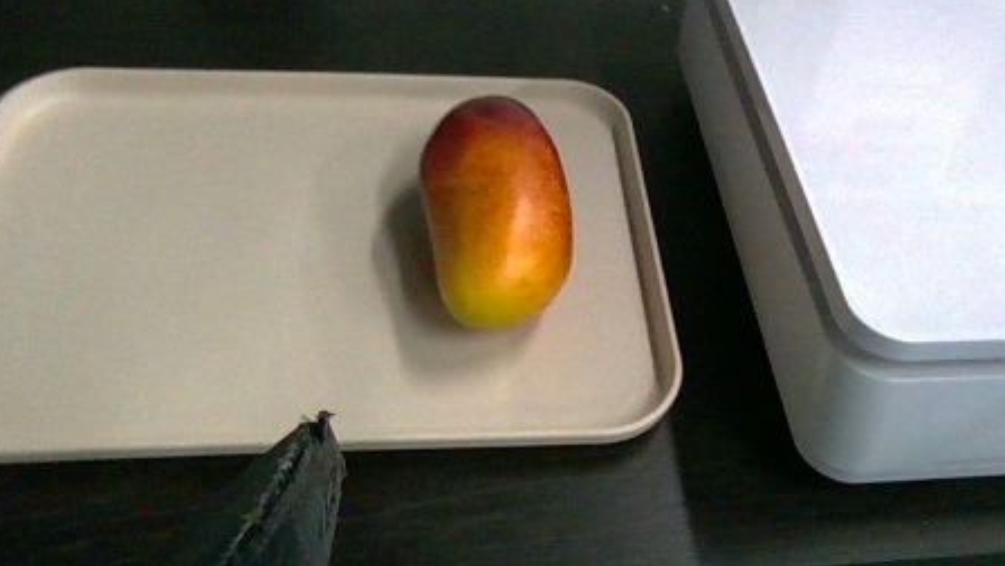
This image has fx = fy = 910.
[request] In the real world, how wide is the dark red mango? Answer in centimetres. Round it. Spell it out.
[reply] Six centimetres
[request] So how far away from us is the beige tray in this picture? Answer in centimetres. Round it. Spell it out.
[reply] Thirty-eight centimetres
[request] The beige tray from the dark red mango, distance? Answer in centimetres. Round it. Spell it out.
[reply] Sixteen centimetres
